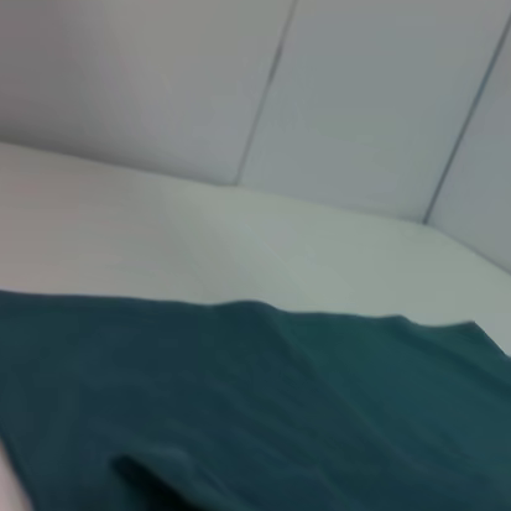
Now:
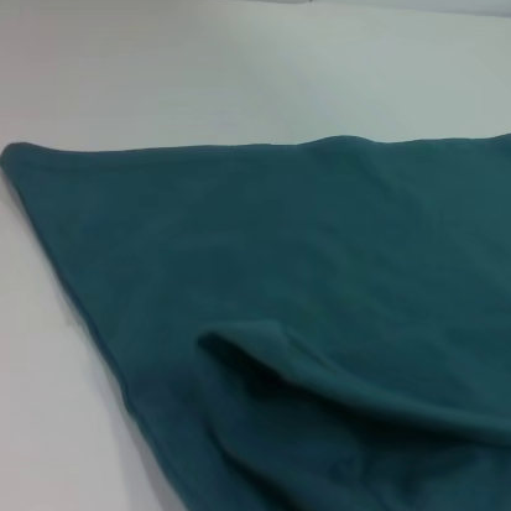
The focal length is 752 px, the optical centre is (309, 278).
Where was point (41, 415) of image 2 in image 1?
out of view
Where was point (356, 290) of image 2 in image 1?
[252, 435]
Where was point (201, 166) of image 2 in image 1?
[120, 315]
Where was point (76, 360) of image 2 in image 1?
out of view
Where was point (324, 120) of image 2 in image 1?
[235, 286]
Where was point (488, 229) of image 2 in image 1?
[371, 394]
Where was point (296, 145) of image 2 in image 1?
[208, 305]
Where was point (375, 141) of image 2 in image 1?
[279, 309]
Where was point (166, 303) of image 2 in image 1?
[79, 432]
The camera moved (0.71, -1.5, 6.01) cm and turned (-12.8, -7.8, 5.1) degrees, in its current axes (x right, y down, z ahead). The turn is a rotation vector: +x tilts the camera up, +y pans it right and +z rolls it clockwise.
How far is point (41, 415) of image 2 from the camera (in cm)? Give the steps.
In image 1: out of view, so can't triangulate
Estimated depth ≈ 29.3 cm
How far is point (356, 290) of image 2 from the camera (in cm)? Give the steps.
In image 1: (252, 435)
Lens distortion: small
Without the rotation = (252, 435) rotated by (12.8, 7.8, -5.1) degrees = (361, 265)
Shift in y = 265 - 290 = -25 px
Pixels from centre = 265 - 278 = -13 px
Depth = (focal length · move down - pixels from centre · move ahead) / shift = (752 · (-1.5) - (-13) · 6.01) / (-25) = (-1128 - (-78.13)) / (-25) = -1049.87 / (-25) = 42.0 cm
